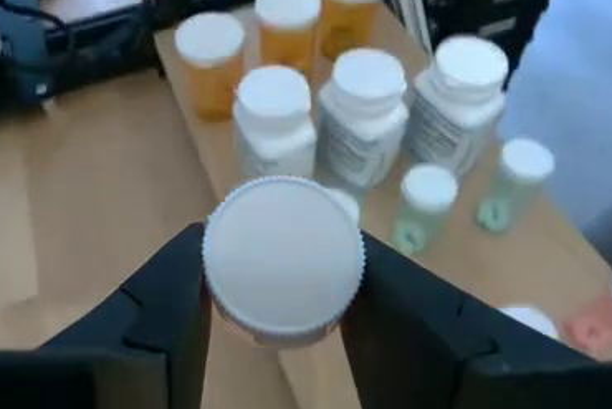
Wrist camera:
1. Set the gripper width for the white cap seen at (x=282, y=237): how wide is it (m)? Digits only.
0.026
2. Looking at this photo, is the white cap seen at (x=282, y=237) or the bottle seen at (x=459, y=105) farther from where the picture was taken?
bottle
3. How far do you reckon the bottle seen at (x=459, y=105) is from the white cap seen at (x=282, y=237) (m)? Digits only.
0.250
